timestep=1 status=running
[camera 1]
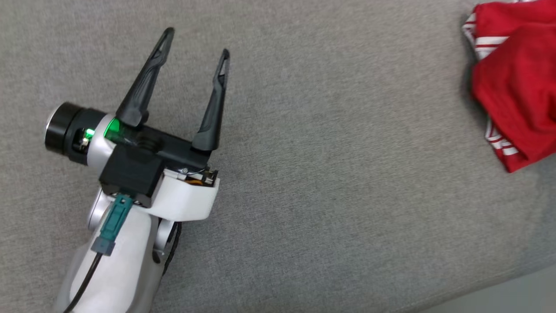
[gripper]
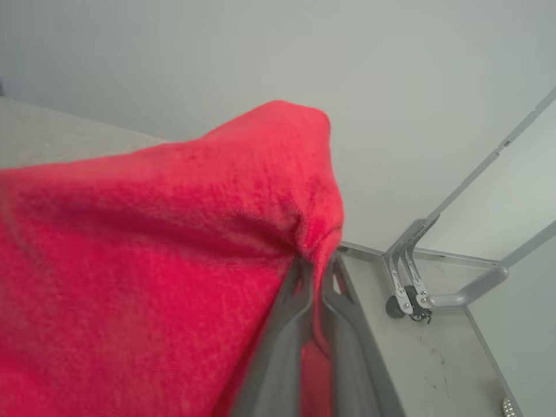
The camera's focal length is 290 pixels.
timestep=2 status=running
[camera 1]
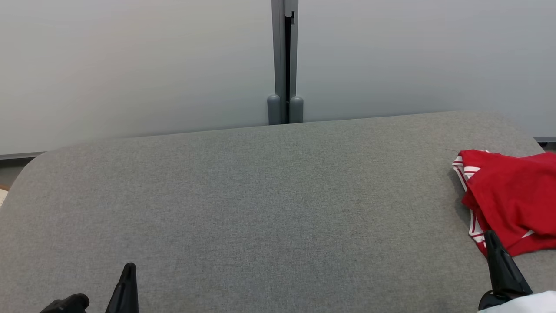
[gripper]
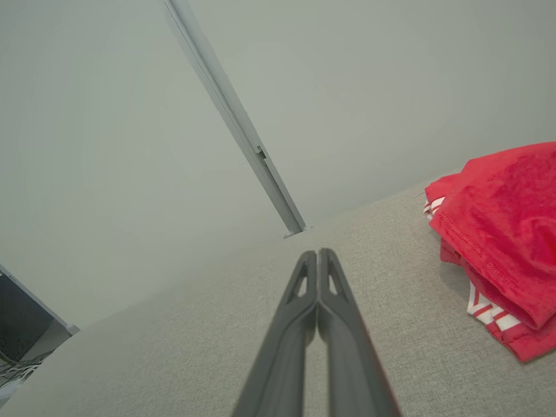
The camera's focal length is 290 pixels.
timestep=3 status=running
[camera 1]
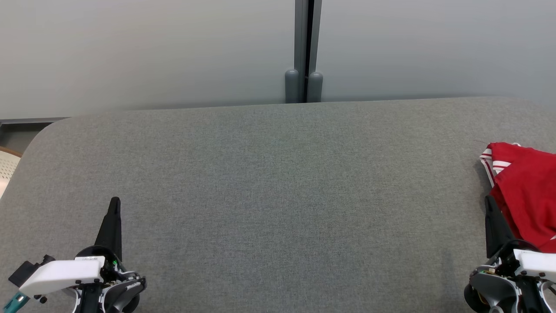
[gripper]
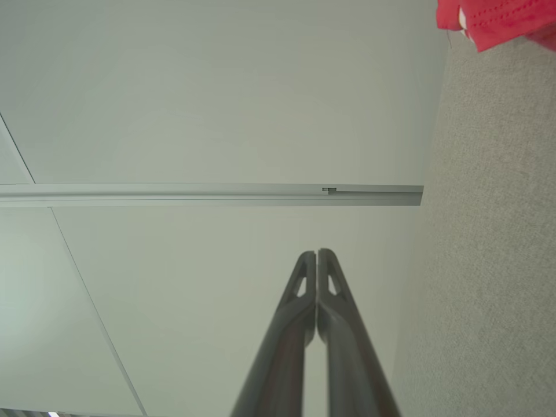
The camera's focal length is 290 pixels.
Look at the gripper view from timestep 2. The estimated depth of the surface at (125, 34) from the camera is 73.6 cm.
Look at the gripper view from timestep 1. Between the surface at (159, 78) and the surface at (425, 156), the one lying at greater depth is the surface at (425, 156).
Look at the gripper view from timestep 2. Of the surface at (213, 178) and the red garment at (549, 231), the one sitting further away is the surface at (213, 178).
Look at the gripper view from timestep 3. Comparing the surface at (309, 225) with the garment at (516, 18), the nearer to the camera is the garment at (516, 18).
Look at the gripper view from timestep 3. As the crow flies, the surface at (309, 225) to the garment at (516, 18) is 67.4 cm.
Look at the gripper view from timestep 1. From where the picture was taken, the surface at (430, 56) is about 52.3 cm away.
